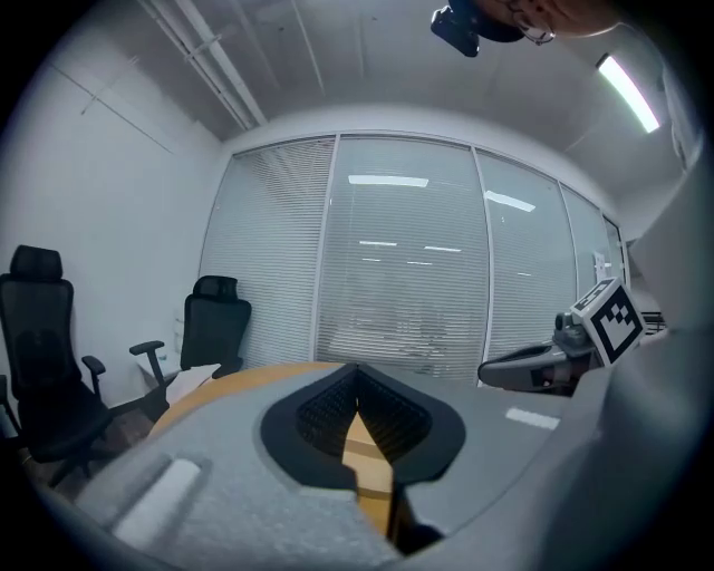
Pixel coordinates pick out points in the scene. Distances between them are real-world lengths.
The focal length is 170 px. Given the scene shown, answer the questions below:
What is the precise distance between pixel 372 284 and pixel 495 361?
862 mm

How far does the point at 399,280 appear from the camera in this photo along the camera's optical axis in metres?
1.005

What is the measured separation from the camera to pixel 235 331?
3.102ft

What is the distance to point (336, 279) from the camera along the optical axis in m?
1.038

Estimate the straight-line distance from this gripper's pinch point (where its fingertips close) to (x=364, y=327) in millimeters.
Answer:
916

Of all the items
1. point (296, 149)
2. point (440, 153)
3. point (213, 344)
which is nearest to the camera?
point (213, 344)

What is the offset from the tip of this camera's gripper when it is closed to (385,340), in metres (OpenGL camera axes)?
(0.163, -0.298, -0.872)

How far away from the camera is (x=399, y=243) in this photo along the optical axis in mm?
1025

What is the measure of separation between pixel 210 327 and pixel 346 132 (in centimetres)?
181.5

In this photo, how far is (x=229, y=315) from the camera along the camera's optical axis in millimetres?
965

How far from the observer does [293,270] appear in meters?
1.067

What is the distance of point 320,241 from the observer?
1054 mm

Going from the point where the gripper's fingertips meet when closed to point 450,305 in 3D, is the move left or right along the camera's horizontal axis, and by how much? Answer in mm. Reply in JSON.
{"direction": "right", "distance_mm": 569}

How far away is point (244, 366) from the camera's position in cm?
103.5

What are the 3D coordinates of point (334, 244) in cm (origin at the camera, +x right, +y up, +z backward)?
(-14.8, 24.5, -105.8)

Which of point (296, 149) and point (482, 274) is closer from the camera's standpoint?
point (482, 274)

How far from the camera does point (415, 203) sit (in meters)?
1.039

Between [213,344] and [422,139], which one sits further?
[422,139]

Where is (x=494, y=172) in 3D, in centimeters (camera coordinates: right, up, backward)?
(113.4, 91.5, -100.7)

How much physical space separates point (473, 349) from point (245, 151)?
2.546 m

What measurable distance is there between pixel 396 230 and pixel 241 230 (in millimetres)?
1162

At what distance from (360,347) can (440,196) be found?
114.0 centimetres

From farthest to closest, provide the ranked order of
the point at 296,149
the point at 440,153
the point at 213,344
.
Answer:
the point at 296,149 → the point at 440,153 → the point at 213,344

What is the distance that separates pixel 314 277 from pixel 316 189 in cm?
64.8

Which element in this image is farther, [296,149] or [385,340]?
[296,149]

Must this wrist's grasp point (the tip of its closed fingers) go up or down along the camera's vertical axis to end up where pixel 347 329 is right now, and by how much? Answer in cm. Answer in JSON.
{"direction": "down", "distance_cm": 23.3}

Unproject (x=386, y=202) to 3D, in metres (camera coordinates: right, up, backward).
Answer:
(0.196, 0.541, -1.056)
